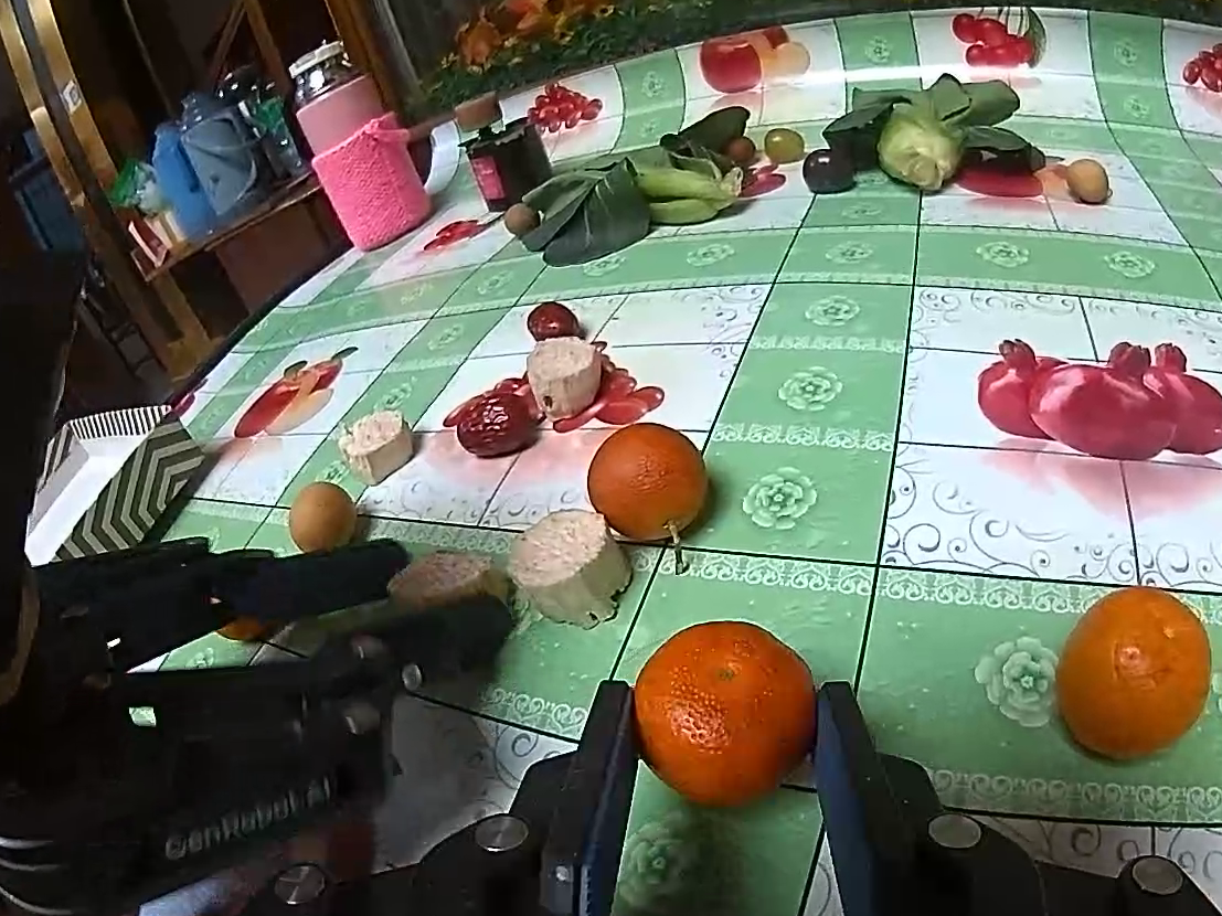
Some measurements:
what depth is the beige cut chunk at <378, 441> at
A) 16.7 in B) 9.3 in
B

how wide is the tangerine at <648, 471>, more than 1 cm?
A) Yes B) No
A

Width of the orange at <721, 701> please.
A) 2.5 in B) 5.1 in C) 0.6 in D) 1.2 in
D

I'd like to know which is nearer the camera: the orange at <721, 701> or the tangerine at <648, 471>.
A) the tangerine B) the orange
B

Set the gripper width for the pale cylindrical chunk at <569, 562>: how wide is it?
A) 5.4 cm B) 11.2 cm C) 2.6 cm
C

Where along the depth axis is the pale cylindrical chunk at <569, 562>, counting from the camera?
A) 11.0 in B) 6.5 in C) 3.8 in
B

